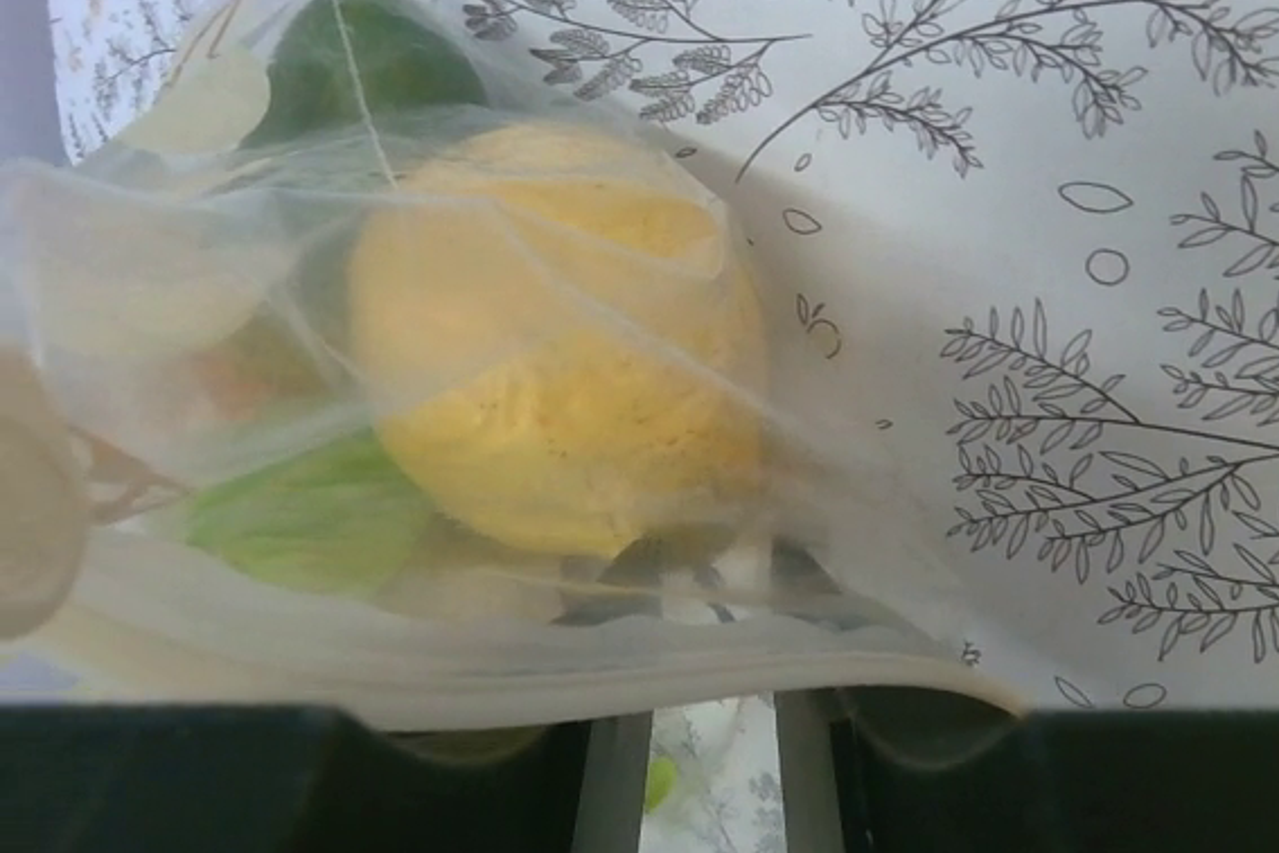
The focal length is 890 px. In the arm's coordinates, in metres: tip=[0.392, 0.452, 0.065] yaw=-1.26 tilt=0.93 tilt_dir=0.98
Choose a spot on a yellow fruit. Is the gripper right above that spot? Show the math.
Yellow fruit: pixel (558, 346)
Going straight down, the gripper lands at: (840, 513)
Offset right in the image: about -0.021 m
Offset up in the image: about 0.035 m
Image right, in the arm's axes = (cos(yaw), sin(yaw)) = (cos(-1.26), sin(-1.26)) = (0.306, -0.952)
Image up, in the arm's axes = (-sin(yaw), cos(yaw)) = (0.952, 0.306)
Move = offset right * image right + offset up * image up = -0.021 * (0.306, -0.952) + 0.035 * (0.952, 0.306) = (0.027, 0.031) m
Target = tip + move = (0.392, 0.452) + (0.027, 0.031) = (0.419, 0.483) m
Distance to move = sqrt(0.027^2 + 0.031^2) = 0.041 m
Lined up (within 0.02 m)? 0.041 >= 0.02, so no
